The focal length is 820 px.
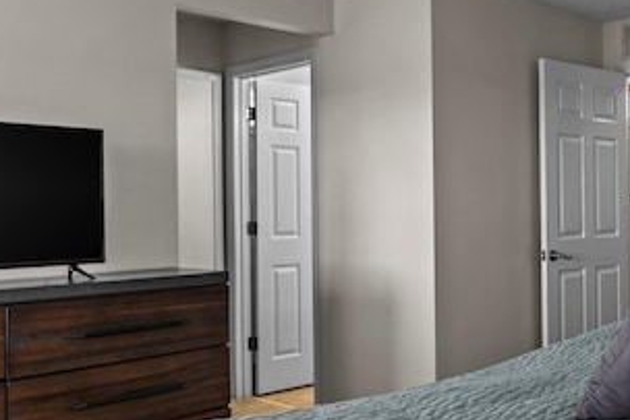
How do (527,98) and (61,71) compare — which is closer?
(61,71)

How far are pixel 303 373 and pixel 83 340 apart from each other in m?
2.75

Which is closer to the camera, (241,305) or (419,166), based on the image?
(419,166)

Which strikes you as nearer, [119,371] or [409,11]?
[119,371]

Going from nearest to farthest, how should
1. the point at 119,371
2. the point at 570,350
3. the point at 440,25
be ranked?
the point at 570,350, the point at 119,371, the point at 440,25

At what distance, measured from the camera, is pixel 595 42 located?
5.29 metres

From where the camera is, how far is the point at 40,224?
3.35 m

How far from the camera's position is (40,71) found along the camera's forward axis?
3.67 meters

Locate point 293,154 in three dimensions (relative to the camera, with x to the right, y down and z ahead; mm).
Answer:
(-133, -377, 5596)

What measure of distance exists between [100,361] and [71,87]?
1.25 m

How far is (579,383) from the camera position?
1.78 m

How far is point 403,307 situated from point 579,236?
51.4 inches

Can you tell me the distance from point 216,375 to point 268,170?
2163 mm

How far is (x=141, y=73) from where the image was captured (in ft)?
13.0

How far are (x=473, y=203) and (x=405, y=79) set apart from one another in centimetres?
78

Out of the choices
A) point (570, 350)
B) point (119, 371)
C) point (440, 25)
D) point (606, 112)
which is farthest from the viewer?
point (606, 112)

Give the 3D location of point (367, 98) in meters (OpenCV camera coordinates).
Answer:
(0.30, -0.63, 4.60)

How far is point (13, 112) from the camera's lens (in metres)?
3.59

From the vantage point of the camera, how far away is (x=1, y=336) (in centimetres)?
295

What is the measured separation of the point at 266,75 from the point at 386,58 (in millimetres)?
1083

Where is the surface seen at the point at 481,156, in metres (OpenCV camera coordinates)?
(0.94, -0.30, 4.50)

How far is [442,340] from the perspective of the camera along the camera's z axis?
4.24 m

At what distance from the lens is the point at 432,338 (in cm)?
422
